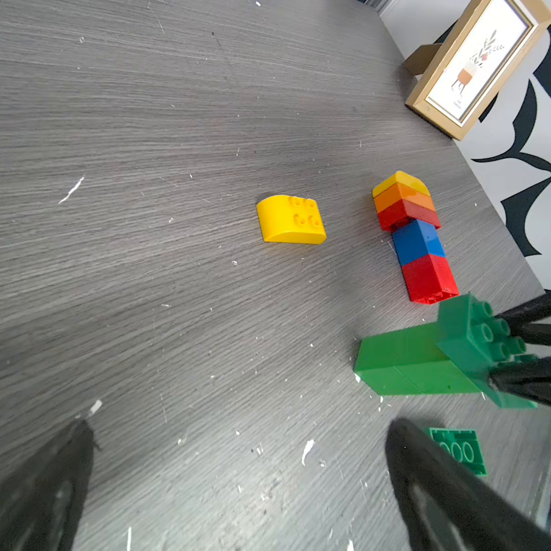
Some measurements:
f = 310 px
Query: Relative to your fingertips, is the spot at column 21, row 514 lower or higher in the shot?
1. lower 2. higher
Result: 1
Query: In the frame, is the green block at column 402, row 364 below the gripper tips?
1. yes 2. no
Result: 2
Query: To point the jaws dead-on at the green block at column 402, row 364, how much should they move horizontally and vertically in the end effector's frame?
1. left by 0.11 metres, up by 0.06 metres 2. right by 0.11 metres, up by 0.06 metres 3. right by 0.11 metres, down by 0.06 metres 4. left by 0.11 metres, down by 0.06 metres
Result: 3
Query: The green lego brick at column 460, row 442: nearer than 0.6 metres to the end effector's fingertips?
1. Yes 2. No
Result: 1
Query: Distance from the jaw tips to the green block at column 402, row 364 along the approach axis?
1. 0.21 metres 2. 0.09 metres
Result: 2
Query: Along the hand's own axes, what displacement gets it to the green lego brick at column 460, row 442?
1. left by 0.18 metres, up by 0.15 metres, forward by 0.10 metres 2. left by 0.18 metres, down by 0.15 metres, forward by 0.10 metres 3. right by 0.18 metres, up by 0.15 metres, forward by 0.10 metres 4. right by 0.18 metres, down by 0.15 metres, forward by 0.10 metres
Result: 4
